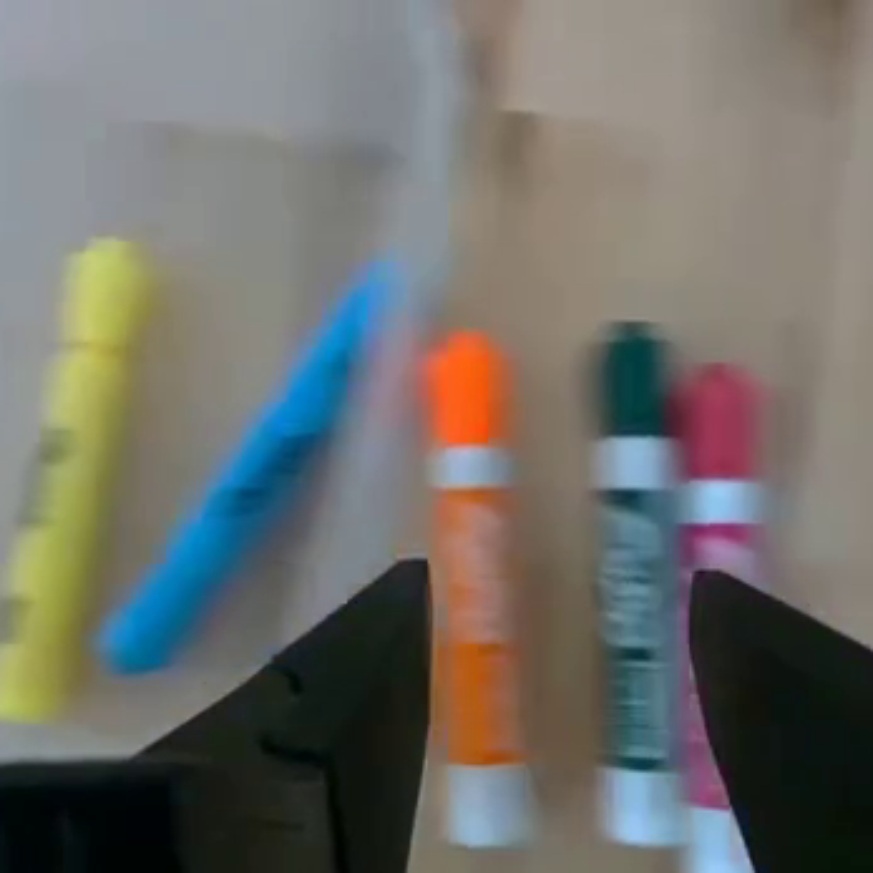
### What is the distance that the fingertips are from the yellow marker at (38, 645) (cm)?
Approx. 15.3 centimeters.

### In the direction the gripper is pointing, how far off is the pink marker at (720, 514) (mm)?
Approx. 76 millimeters.

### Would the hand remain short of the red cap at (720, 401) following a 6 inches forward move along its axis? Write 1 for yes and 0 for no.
0

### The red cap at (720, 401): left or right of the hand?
Right.

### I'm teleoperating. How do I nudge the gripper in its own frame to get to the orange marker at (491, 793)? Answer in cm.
Left: 1.1 centimeters, down: 8.1 centimeters, forward: 5.4 centimeters.

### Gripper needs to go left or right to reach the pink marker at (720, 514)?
Right.

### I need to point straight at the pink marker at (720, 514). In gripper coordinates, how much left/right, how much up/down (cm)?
Right: 4.2 centimeters, down: 2.1 centimeters.

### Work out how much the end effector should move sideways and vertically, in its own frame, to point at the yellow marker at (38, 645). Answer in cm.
Left: 12.2 centimeters, down: 5.5 centimeters.

